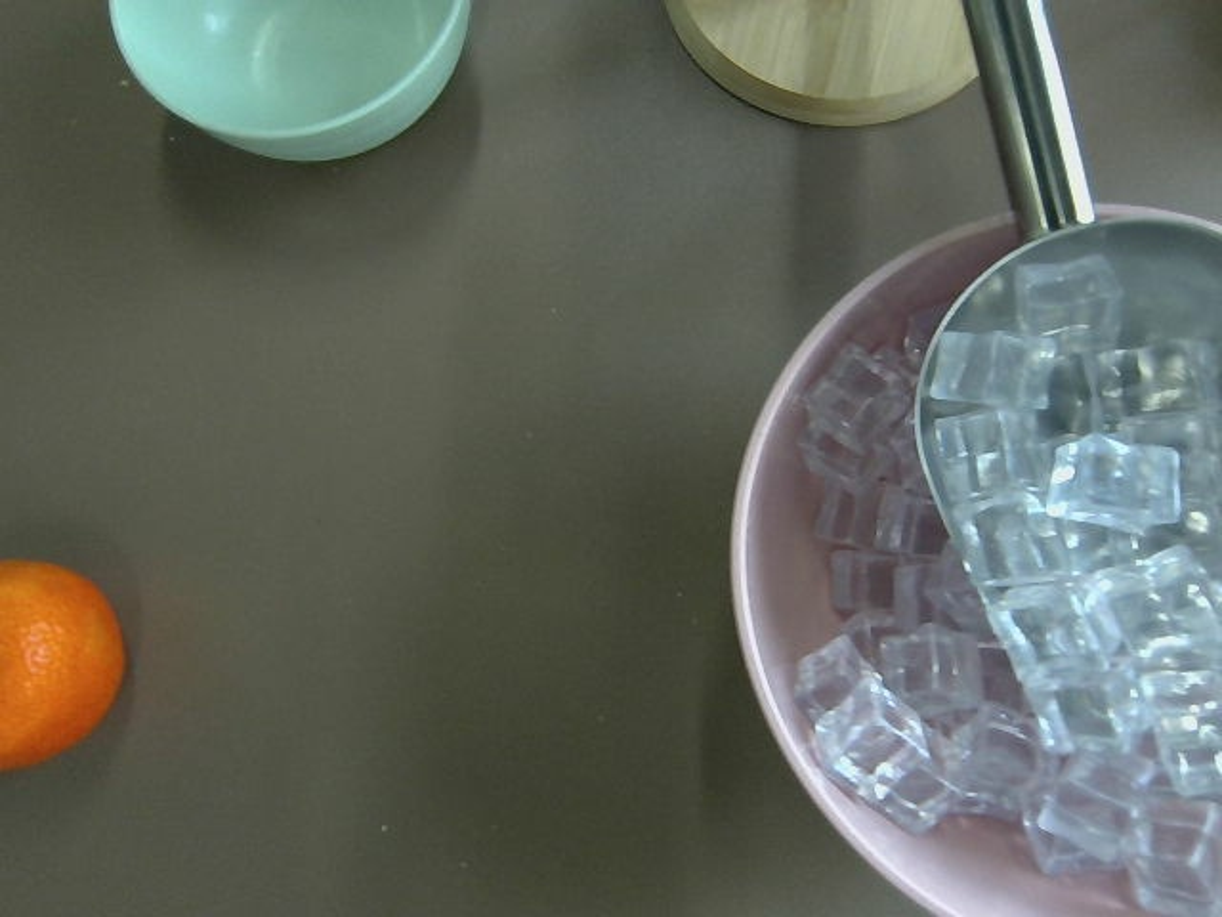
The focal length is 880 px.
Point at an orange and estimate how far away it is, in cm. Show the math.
Location: (62, 640)
Edge pixels: (63, 568), (63, 749)
Apparent size = 749 - 568 = 181 px
Actual size ≈ 6.3 cm
Distance from the camera = focal length × actual size / apparent size = 880 × 6.3 / 181 = 30.6 cm
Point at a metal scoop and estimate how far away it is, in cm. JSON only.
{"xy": [1165, 262], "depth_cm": 23.3}
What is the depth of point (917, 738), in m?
0.256
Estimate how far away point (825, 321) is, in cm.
24.3
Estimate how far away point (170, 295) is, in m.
0.365
